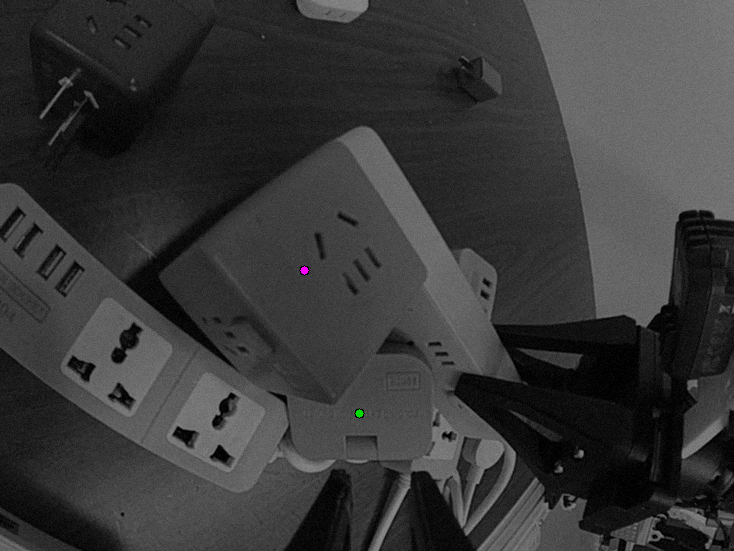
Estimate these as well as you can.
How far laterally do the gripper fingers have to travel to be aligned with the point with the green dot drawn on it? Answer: Left 0.9 cm.
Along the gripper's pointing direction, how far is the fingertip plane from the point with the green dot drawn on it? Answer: 6.2 cm.
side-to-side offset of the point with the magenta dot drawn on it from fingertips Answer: Left 2.1 cm.
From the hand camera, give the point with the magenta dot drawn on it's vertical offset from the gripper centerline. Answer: Up 4.9 cm.
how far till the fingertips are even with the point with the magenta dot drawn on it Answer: 3.1 cm.
